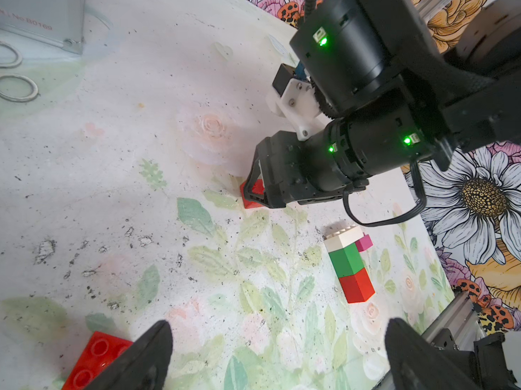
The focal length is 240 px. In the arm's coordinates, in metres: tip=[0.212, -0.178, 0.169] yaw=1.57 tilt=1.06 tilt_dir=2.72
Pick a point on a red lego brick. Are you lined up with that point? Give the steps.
Red lego brick: pixel (356, 285)
Going straight down, the gripper lands at: (175, 328)
Error right in the image ≈ 0.239 m
Error up in the image ≈ 0.050 m
Image right, in the arm's axes = (cos(yaw), sin(yaw)) = (cos(1.57), sin(1.57)) = (0.001, 1.000)
Image up, in the arm's axes = (-sin(yaw), cos(yaw)) = (-1.000, 0.001)
Move = error right × image right + error up × image up = 0.239 × (0.001, 1.000) + 0.050 × (-1.000, 0.001) = (-0.050, 0.239) m
Target = tip + move = (0.212, -0.178) + (-0.050, 0.239) = (0.162, 0.061) m
Length of the move = √((-0.050)² + 0.239²) = 0.244 m
Lined up (within 0.02 m)? 0.244 ≥ 0.02, so no
